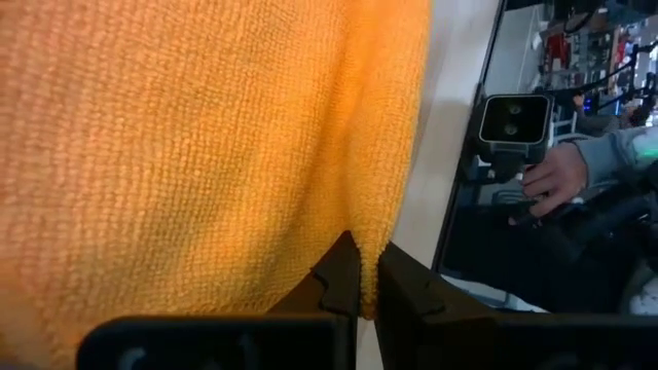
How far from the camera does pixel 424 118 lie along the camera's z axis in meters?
0.20

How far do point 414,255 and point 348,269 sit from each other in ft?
0.46

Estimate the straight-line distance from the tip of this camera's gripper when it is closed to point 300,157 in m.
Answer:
0.04

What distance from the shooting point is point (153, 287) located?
8.1 centimetres

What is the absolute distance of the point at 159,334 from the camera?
3.4 centimetres

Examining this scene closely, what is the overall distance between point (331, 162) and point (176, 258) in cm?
5.5

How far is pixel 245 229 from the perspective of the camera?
0.10 m

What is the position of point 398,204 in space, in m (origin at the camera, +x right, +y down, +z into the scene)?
(0.019, 0.005, 0.095)

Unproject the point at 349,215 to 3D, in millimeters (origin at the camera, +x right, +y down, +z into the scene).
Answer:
(5, 8, 100)

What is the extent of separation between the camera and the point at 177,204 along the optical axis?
0.08 metres

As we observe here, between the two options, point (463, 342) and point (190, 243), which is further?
point (190, 243)

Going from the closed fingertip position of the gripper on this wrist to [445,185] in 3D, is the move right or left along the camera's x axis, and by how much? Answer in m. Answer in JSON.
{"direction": "right", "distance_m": 0.071}

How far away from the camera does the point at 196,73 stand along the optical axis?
85 mm

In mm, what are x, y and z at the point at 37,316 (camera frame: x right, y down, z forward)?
(-58, 25, 65)

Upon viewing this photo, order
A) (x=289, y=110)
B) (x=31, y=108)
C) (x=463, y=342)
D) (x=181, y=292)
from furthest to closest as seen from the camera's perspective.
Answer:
(x=289, y=110), (x=181, y=292), (x=31, y=108), (x=463, y=342)

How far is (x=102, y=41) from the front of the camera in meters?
0.07

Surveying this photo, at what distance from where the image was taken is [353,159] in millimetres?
102

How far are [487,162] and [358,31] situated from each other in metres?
0.17

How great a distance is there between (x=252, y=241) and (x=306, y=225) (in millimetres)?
21

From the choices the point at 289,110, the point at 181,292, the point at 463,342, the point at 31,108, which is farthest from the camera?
the point at 289,110

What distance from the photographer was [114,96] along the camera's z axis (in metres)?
0.07

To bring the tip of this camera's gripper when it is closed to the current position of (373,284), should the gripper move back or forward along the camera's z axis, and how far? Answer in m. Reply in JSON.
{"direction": "back", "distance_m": 0.024}

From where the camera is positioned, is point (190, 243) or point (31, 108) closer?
point (31, 108)

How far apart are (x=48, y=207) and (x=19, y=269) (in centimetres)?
1.2

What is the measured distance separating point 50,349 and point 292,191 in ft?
0.22

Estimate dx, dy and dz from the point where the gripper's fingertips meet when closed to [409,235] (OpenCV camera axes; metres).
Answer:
(0.036, 0.009, 0.088)

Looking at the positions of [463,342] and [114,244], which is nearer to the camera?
[463,342]
